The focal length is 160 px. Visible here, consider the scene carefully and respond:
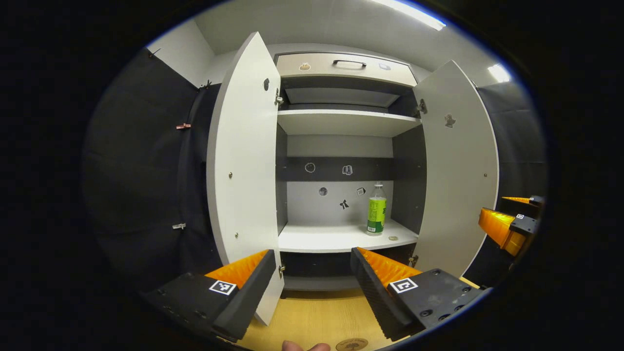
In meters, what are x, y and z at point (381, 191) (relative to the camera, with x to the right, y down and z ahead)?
(0.244, 0.055, 0.501)

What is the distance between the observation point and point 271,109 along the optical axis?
35.2cm

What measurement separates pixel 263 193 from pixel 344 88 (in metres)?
0.493

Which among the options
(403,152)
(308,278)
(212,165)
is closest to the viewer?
(212,165)

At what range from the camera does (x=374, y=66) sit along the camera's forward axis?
0.385 metres

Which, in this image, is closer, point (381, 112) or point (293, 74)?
point (293, 74)

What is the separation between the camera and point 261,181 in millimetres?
312

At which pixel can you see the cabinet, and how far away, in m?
[341, 122], 0.499 m

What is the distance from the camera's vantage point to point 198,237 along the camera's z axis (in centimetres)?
68.9

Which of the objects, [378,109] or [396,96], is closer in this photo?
[396,96]

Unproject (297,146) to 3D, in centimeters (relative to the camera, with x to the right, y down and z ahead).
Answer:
(-6.3, -15.8, 68.3)

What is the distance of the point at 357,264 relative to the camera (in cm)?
11.4

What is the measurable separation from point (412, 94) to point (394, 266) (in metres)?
0.612

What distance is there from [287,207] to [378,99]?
0.687 metres

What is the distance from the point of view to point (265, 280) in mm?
104

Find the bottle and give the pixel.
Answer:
[376,215]

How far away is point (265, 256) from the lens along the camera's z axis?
0.130 meters

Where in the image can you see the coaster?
[352, 344]

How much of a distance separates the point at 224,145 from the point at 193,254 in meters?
0.980

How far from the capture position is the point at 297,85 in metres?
0.461
